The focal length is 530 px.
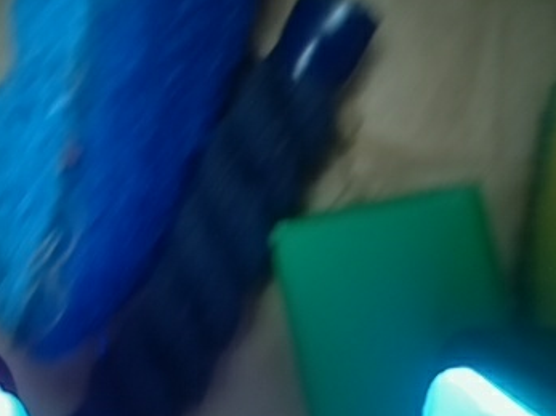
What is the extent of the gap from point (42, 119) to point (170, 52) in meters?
0.02

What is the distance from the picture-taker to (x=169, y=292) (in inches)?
3.02

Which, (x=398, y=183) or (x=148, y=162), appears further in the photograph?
(x=398, y=183)

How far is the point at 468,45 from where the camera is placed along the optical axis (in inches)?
3.49

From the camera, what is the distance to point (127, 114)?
2.40 inches

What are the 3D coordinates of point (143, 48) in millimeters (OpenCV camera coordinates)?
(-15, -18, 58)

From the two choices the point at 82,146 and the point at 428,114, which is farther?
the point at 428,114

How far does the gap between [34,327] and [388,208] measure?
0.169 ft

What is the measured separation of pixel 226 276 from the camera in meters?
0.08

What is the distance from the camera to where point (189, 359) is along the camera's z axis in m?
0.08

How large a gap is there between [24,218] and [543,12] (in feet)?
0.28

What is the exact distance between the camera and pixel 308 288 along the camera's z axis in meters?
0.07

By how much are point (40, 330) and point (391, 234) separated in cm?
5.0

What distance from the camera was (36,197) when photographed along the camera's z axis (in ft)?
0.21

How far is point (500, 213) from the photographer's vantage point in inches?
3.48

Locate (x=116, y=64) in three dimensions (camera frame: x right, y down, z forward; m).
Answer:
(-0.018, -0.016, 0.057)

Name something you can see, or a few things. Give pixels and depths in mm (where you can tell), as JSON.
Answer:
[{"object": "green block", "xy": [390, 333], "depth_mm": 74}, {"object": "blue sponge", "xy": [119, 143], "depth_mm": 62}, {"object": "dark blue rope", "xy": [205, 272]}]
